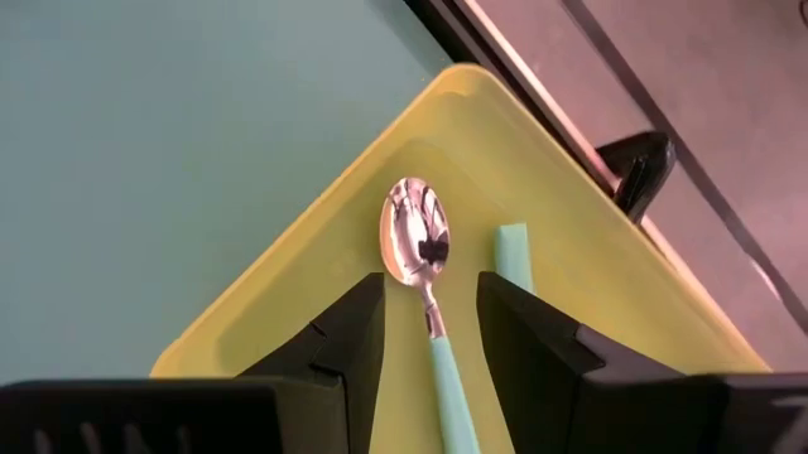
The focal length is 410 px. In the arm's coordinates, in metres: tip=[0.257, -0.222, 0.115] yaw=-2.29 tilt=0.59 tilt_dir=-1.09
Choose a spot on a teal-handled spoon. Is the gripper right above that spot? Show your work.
Teal-handled spoon: at (423, 273)
Spot straight below the gripper: (372, 300)
Error right in the image ≈ 0.021 m
Error up in the image ≈ 0.013 m
Image right, in the arm's axes = (cos(yaw), sin(yaw)) = (cos(-2.29), sin(-2.29)) = (-0.659, -0.752)
Image up, in the arm's axes = (-sin(yaw), cos(yaw)) = (0.752, -0.659)
Move = error right × image right + error up × image up = 0.021 × (-0.659, -0.752) + 0.013 × (0.752, -0.659) = (-0.004, -0.024) m
Target = tip + move = (0.257, -0.222) + (-0.004, -0.024) = (0.253, -0.246) m
Length of the move = √((-0.004)² + (-0.024)²) = 0.024 m
Lined up (within 0.02 m)? 0.024 ≥ 0.02, so no
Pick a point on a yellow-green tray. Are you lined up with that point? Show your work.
Yellow-green tray: at (316, 264)
Spot straight below the gripper: (372, 300)
Error right in the image ≈ -0.029 m
Error up in the image ≈ 0.018 m
Image right, in the arm's axes = (cos(yaw), sin(yaw)) = (cos(-2.29), sin(-2.29)) = (-0.659, -0.752)
Image up, in the arm's axes = (-sin(yaw), cos(yaw)) = (0.752, -0.659)
Move = error right × image right + error up × image up = -0.029 × (-0.659, -0.752) + 0.018 × (0.752, -0.659) = (0.033, 0.010) m
Target = tip + move = (0.257, -0.222) + (0.033, 0.010) = (0.290, -0.212) m
Length of the move = √(0.033² + 0.010²) = 0.034 m
Lined up (within 0.02 m)? 0.034 ≥ 0.02, so no
